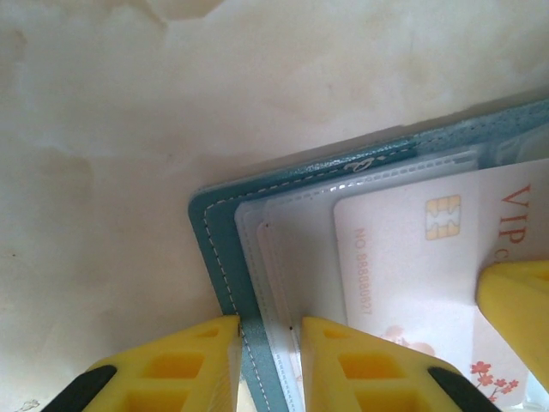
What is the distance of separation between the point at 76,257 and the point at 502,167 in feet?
0.354

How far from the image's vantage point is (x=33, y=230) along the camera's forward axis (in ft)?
0.259

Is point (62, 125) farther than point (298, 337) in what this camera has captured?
No

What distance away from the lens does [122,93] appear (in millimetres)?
71

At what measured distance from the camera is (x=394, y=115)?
8.3 centimetres

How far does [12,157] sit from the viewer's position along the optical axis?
0.072 meters

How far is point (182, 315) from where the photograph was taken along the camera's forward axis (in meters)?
0.095

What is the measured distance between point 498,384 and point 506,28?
106 millimetres

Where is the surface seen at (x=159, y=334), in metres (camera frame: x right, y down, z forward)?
(-0.031, 0.036, 0.096)

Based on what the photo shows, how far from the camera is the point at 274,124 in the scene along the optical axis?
7.9 cm

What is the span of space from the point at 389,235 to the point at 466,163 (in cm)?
2.6

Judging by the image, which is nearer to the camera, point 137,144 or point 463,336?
point 137,144

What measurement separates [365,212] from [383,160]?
0.044ft

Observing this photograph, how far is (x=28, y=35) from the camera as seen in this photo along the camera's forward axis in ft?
0.213

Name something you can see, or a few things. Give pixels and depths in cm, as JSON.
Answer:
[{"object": "white credit card", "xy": [412, 258], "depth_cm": 8.9}]

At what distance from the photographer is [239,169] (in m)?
0.082

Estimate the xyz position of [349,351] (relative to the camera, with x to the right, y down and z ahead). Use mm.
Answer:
(17, 30, 70)
